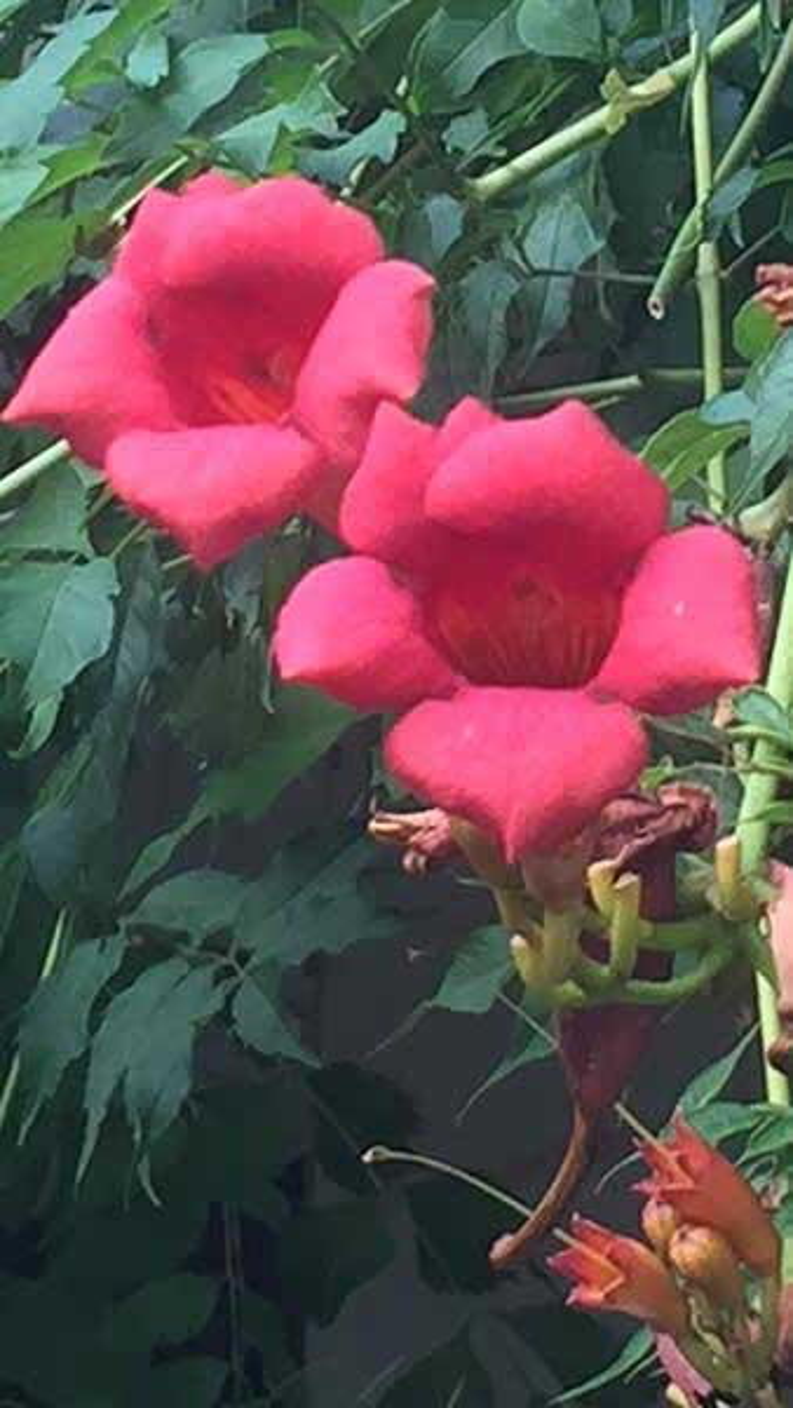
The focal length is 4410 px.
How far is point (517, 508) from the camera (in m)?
0.564
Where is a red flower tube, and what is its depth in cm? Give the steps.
Pixel: (519, 613)
Edges: (341, 524), (712, 698)
Size in pixels = √((712 − 341)² + (698 − 524)²) = 410 px
Physical size ≈ 5.2 cm
Depth = focal length × physical size ÷ size in pixels = 4410 × 5.2 ÷ 410 = 55.9 cm
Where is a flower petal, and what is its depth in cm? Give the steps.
Pixel: (519, 761)
Edges: (385, 754), (641, 766)
Size in pixels = √((641 − 385)² + (766 − 754)²) = 256 px
Physical size ≈ 3.2 cm
Depth = focal length × physical size ÷ size in pixels = 4410 × 3.2 ÷ 256 = 55.1 cm
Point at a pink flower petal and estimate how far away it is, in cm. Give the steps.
Pixel: (252, 247)
Edges: (127, 235), (381, 256)
Size in pixels = √((381 − 127)² + (256 − 235)²) = 255 px
Physical size ≈ 3.5 cm
Depth = focal length × physical size ÷ size in pixels = 4410 × 3.5 ÷ 255 = 60.5 cm
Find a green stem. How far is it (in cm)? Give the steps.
Pixel: (707, 264)
Edges: (697, 38), (721, 508)
Size in pixels = √((721 − 697)² + (508 − 38)²) = 471 px
Physical size ≈ 8.4 cm
Depth = focal length × physical size ÷ size in pixels = 4410 × 8.4 ÷ 471 = 78.6 cm
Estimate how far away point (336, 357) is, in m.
0.584
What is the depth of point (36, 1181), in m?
1.056
